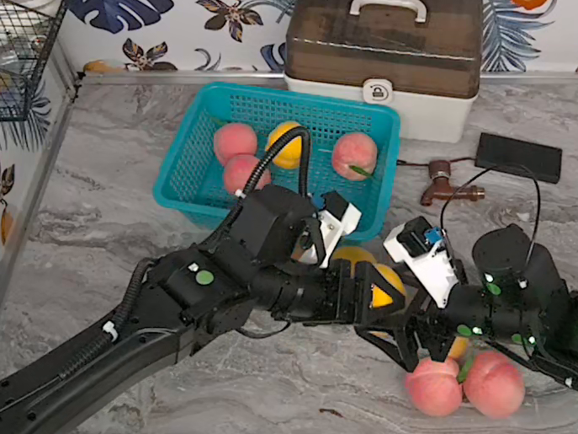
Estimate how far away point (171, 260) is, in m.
0.572
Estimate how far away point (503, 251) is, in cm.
59.3
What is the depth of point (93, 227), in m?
1.030
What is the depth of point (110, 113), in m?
1.188
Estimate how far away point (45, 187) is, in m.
1.104
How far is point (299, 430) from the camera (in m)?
0.832
